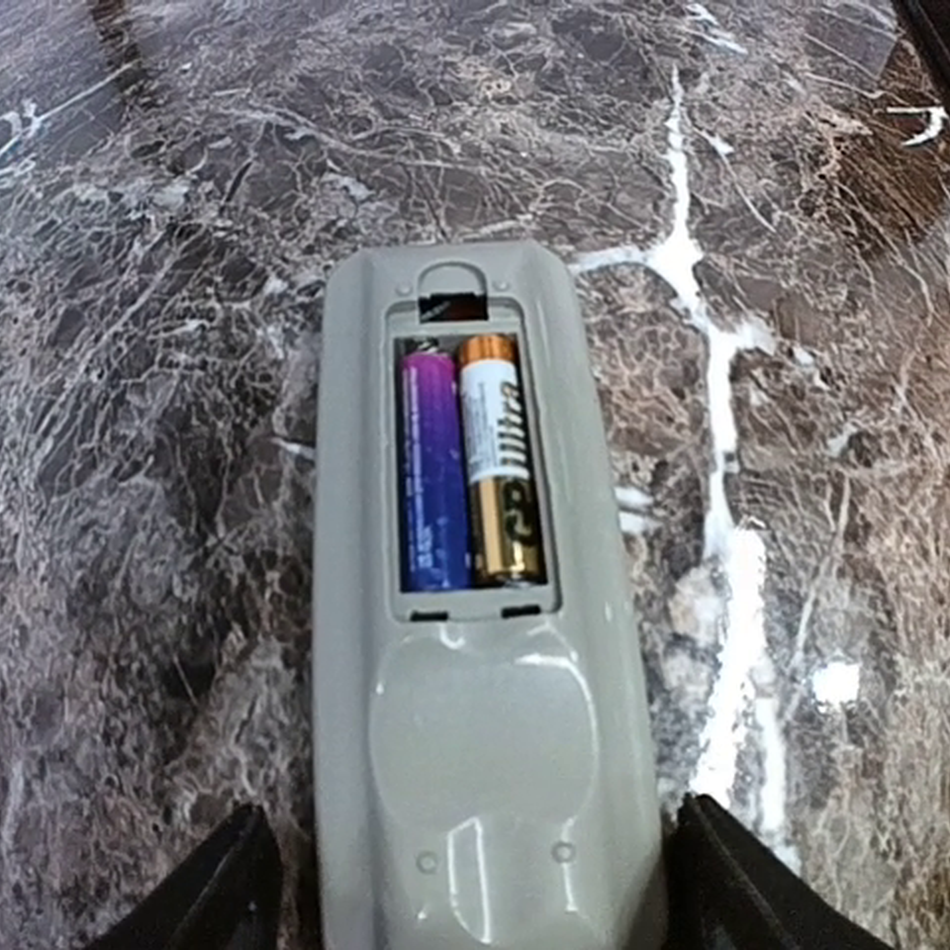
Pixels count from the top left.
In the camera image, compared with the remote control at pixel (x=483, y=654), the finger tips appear lower.
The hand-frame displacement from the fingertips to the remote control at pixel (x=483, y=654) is 0.0 cm right, 2.8 cm up and 1.0 cm forward.
